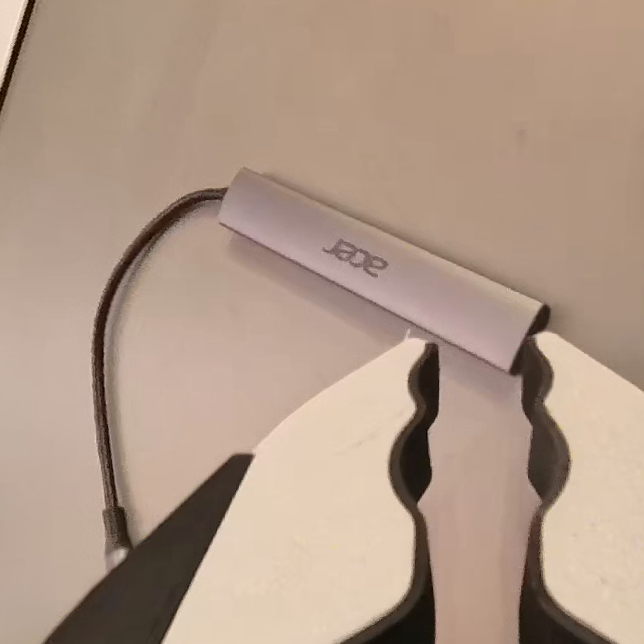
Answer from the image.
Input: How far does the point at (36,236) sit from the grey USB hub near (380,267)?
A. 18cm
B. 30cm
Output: A
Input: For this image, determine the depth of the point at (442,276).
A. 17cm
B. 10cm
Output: A
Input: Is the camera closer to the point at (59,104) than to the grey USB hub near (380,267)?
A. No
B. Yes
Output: A
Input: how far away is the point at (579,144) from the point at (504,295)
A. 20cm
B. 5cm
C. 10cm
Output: B
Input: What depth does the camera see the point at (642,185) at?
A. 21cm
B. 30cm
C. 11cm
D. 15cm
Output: D
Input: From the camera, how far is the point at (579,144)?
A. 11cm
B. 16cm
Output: B
